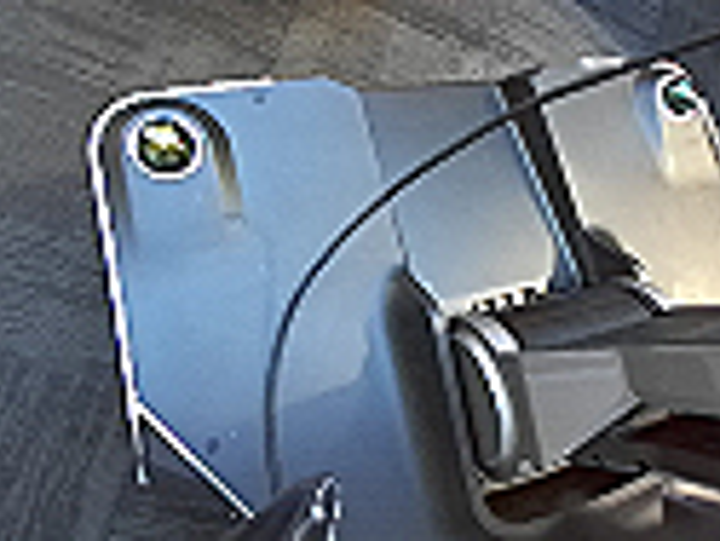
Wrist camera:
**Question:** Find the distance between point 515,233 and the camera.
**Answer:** Approx. 0.509 m

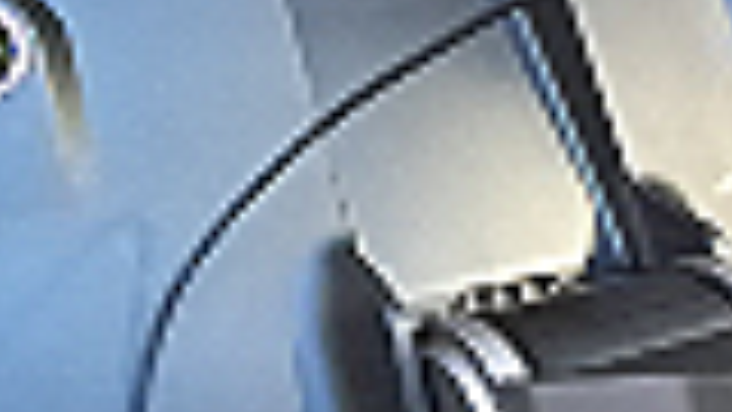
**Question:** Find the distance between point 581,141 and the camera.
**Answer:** Approx. 0.546 m

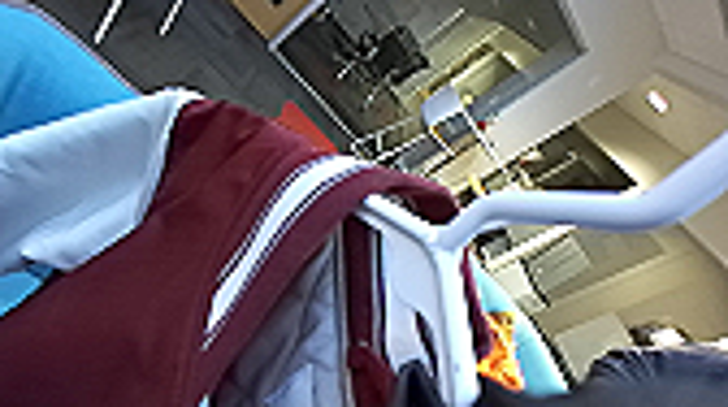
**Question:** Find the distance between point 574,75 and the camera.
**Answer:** Approx. 3.337 m

